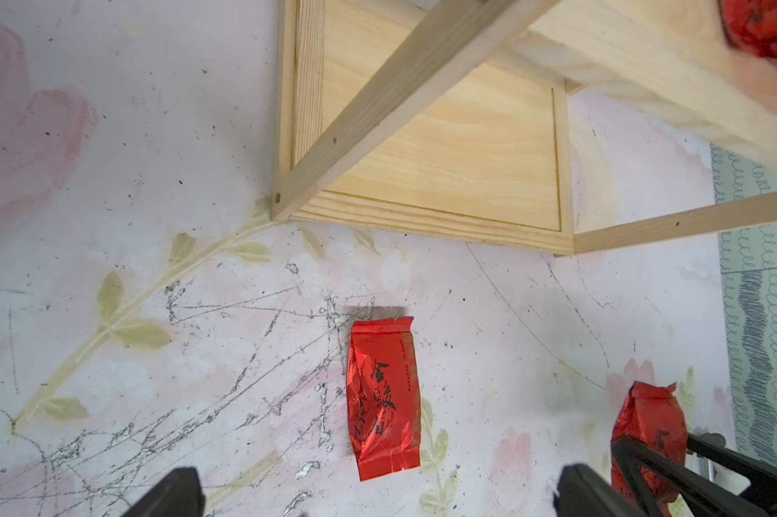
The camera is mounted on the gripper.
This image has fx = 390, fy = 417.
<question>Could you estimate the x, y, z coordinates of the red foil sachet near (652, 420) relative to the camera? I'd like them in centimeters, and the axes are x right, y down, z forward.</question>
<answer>(18.7, 9.8, 26.7)</answer>
